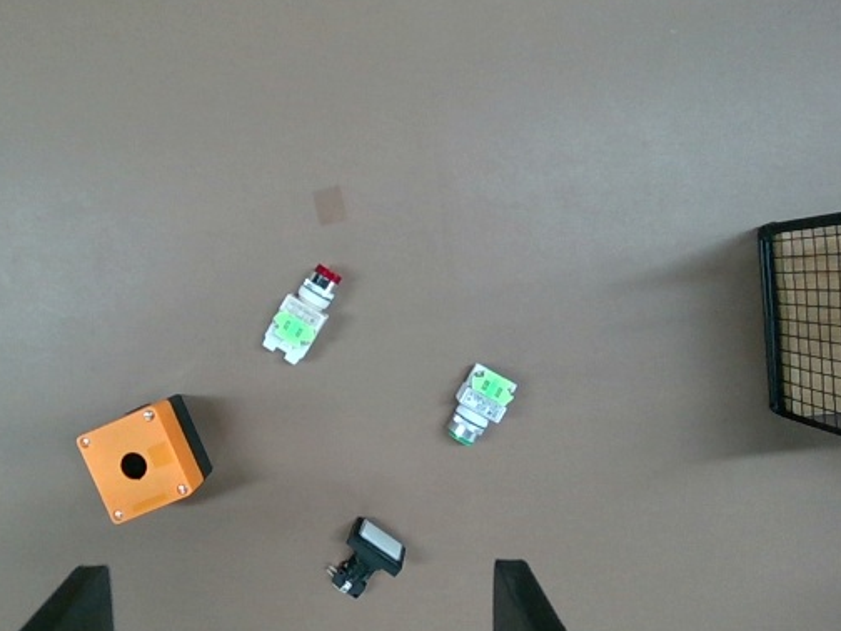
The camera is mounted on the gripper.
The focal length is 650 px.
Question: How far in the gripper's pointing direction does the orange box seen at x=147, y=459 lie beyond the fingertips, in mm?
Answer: 336 millimetres

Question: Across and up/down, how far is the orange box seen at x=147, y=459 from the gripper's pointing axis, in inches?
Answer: Left: 6 inches and down: 3 inches

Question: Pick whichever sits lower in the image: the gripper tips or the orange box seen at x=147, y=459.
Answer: The gripper tips

